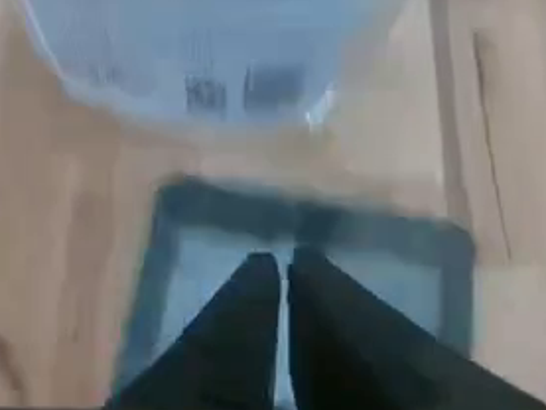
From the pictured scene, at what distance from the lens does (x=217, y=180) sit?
0.754 feet

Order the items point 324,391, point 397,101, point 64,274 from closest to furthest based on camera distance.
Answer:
point 324,391 → point 64,274 → point 397,101

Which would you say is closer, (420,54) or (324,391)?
(324,391)

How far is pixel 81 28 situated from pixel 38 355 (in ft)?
0.35

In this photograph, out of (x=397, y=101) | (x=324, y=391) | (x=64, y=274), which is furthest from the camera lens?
(x=397, y=101)

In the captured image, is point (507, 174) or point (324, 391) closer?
point (324, 391)

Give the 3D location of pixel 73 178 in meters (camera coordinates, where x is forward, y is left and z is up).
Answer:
(0.225, 0.072, 0.010)

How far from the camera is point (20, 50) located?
0.24 metres

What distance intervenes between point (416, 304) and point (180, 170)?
0.09 meters

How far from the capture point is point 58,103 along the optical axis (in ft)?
0.77

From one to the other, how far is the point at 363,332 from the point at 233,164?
6.33 inches

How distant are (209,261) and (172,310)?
0.069ft

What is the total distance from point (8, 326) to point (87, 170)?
6.0cm

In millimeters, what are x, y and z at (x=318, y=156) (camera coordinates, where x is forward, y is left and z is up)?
(236, -16, 18)

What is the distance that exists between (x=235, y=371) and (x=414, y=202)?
0.18 meters

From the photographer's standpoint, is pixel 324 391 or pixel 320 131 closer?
pixel 324 391

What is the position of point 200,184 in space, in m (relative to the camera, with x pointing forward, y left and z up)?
(0.229, 0.027, 0.008)

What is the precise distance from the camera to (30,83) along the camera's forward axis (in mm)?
235

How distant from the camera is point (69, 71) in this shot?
0.620 feet

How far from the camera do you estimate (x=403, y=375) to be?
0.07 m

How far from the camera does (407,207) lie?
0.23 meters

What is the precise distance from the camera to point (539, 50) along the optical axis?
0.26 meters

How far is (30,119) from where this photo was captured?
0.23 meters
